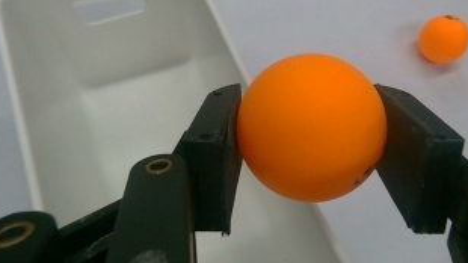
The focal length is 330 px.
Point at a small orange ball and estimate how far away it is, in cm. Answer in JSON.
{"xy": [446, 35], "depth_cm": 26.7}
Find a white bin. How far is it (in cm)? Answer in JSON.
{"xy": [118, 53], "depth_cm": 22.9}
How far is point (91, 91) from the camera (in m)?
0.24
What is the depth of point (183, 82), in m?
0.25
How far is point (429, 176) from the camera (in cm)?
7.3
